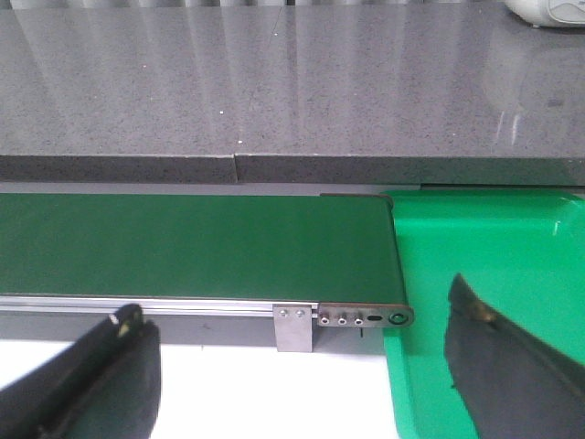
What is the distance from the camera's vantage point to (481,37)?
810 millimetres

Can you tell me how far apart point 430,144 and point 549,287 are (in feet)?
0.650

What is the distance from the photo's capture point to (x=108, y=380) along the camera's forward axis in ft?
0.297

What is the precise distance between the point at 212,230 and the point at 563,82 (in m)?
0.546

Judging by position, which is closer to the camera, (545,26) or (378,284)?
(378,284)

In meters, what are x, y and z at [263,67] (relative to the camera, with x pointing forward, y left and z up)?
(0.738, 0.042, 0.232)

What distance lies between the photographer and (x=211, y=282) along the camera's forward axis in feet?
1.340

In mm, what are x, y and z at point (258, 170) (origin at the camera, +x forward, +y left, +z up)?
(541, 38, 46)

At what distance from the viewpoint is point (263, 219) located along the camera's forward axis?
0.472m

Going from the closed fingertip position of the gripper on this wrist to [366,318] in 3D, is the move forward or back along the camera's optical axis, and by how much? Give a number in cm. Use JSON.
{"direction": "forward", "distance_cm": 27.0}

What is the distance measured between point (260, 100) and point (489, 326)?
0.584 metres

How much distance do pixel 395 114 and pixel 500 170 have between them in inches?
5.90

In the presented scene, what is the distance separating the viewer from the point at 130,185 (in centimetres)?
56.0

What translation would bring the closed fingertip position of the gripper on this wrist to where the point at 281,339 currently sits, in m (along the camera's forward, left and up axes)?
(0.299, 0.011, -0.089)

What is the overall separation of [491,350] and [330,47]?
0.778m

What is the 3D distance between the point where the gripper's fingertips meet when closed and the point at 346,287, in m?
0.288

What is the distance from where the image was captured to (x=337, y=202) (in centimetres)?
49.0

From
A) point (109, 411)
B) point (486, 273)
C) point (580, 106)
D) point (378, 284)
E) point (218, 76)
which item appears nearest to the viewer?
point (109, 411)

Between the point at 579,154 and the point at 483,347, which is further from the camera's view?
the point at 579,154

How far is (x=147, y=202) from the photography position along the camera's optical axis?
500 millimetres

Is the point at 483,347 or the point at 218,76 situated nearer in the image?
the point at 483,347

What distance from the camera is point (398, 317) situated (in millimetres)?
383

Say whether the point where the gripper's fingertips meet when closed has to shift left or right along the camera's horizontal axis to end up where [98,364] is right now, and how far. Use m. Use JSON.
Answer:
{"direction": "left", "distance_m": 0.039}

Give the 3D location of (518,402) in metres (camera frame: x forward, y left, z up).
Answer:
(0.083, -0.042, -0.035)

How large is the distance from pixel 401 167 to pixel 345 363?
0.232 metres

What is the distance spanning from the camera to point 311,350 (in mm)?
426

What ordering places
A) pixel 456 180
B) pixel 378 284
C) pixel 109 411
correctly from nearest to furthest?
pixel 109 411
pixel 378 284
pixel 456 180
